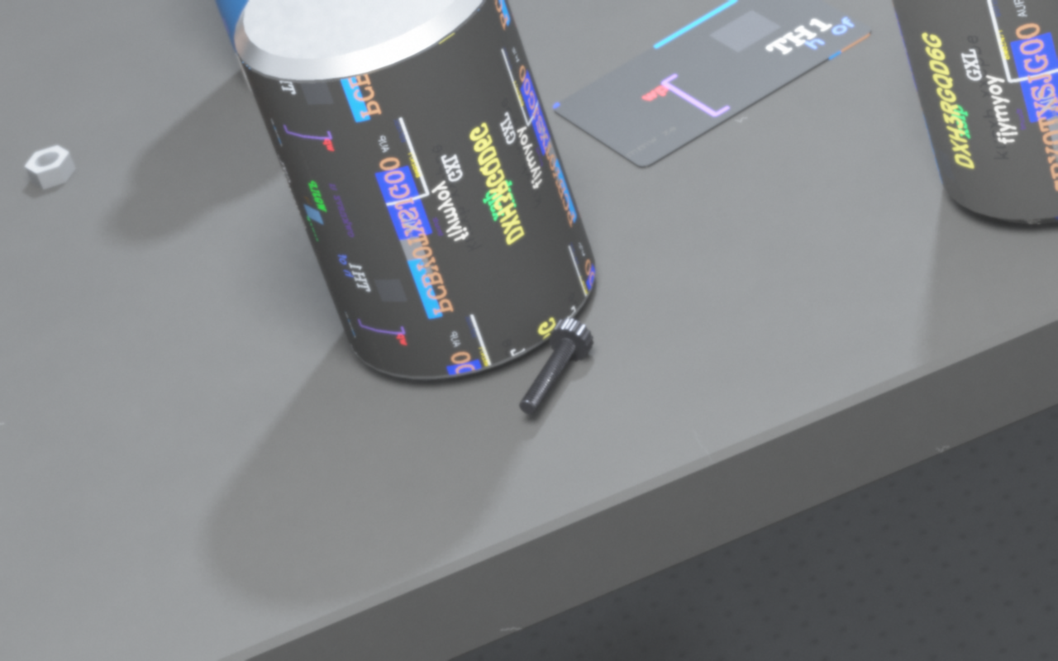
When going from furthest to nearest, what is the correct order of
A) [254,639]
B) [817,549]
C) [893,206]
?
[817,549] > [893,206] > [254,639]

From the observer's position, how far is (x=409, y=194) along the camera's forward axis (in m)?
1.07

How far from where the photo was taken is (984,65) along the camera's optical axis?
1059 millimetres

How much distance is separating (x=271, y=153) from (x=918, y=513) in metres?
1.34

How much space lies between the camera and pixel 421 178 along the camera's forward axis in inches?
42.10

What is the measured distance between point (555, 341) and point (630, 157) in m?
0.10

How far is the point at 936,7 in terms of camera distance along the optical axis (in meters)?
1.05

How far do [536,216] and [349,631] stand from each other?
13.0 cm

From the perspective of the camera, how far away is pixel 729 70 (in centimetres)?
120.1

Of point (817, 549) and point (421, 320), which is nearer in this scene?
point (421, 320)

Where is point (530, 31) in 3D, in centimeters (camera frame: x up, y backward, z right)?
(9.4, -125.4, 0.0)

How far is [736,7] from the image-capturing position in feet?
4.03

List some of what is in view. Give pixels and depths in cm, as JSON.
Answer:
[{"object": "can", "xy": [421, 177], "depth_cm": 106.9}, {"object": "bolt", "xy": [565, 349], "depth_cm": 109.6}]

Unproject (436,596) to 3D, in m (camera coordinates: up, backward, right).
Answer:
(-0.070, -1.049, -0.024)

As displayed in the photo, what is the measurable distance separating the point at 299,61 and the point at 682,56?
0.631 ft

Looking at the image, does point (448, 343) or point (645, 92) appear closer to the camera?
point (448, 343)

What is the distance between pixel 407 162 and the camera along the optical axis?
1066 millimetres

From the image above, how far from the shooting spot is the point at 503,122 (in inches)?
42.36
